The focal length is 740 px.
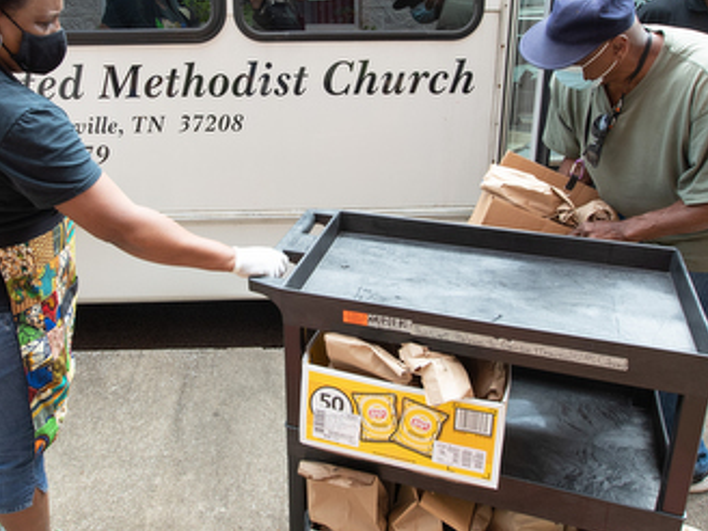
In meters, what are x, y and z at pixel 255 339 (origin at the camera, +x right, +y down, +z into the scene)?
(-0.52, 0.38, 3.89)

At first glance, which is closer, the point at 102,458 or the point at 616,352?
the point at 616,352

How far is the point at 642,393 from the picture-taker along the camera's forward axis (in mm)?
2265

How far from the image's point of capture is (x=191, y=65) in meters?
3.07

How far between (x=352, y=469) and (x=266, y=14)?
1.96 metres

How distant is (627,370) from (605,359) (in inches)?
1.8

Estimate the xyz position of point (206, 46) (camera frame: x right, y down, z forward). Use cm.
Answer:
(-64, -94, 305)

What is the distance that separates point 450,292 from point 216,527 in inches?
52.0

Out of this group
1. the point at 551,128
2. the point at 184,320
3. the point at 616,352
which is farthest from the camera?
the point at 184,320

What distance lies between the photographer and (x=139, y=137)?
3157 millimetres

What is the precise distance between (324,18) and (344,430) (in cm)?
195

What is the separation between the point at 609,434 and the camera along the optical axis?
208cm

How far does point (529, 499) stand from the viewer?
1821 mm

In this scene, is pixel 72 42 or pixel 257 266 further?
pixel 72 42

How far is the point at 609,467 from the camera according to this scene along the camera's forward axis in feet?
6.39

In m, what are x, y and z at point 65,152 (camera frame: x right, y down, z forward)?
(-0.62, -0.24, 1.52)

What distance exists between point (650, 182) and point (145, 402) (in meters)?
2.18

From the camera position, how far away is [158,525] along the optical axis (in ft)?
8.52

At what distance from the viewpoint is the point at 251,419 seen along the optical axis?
3124mm

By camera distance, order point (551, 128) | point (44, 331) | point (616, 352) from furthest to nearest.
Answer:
point (551, 128) > point (44, 331) > point (616, 352)

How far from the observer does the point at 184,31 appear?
3.01m

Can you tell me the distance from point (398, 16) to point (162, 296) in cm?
170

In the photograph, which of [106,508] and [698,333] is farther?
[106,508]
